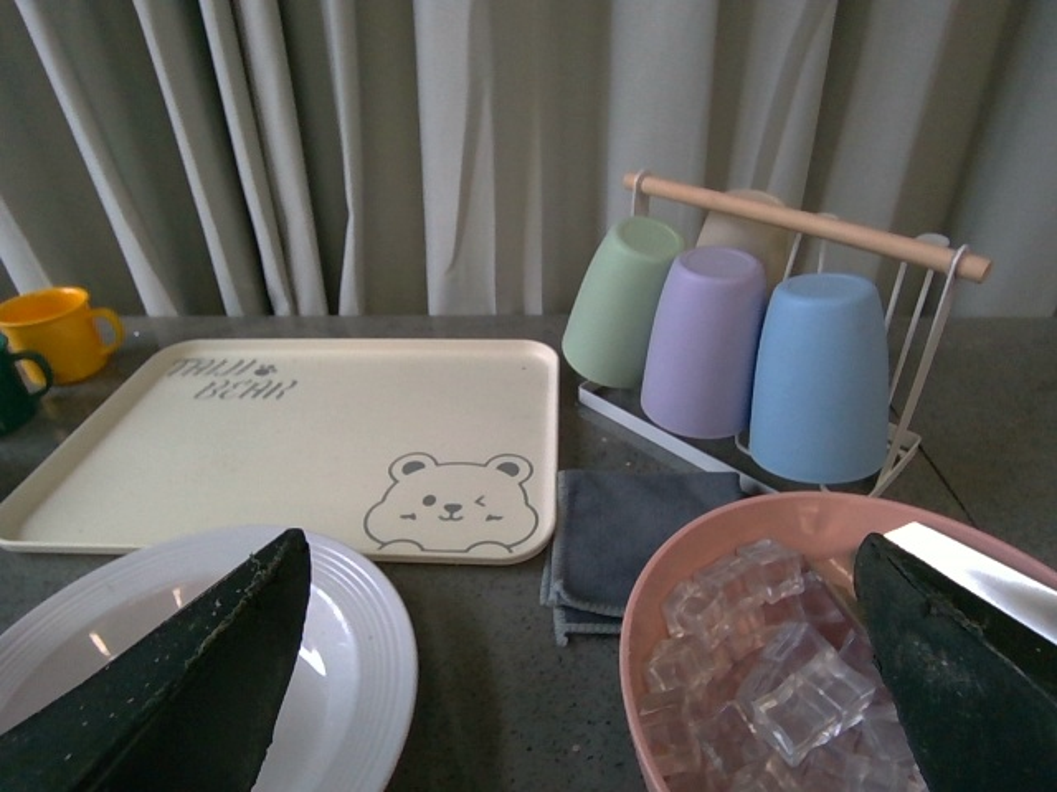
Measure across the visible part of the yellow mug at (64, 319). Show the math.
Physical span ≈ 6.7 cm
Edges: (37, 352), (87, 293)
Span in the image = √((87 - 37)² + (352 - 293)²) = 77 px
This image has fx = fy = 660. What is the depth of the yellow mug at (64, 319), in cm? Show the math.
Depth = focal length · physical span / span in the image = 660 · 6.7 / 77 = 57.4 cm
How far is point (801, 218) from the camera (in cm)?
42.5
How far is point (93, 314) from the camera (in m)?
0.602
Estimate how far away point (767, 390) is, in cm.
37.9
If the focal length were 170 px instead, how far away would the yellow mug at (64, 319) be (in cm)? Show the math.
Depth = focal length · physical span / span in the image = 170 · 6.7 / 77 = 14.8 cm
